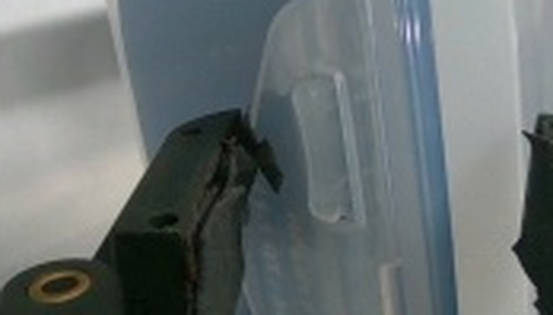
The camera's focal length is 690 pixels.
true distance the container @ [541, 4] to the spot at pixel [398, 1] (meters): 0.052
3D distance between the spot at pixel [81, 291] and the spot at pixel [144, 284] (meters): 0.008
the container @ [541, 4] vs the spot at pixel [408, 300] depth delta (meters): 0.026
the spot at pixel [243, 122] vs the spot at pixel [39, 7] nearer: spot at pixel [243, 122]
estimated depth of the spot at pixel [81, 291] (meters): 0.072
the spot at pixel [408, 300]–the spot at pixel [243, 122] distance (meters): 0.039
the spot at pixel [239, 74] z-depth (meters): 0.121
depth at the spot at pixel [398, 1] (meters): 0.088
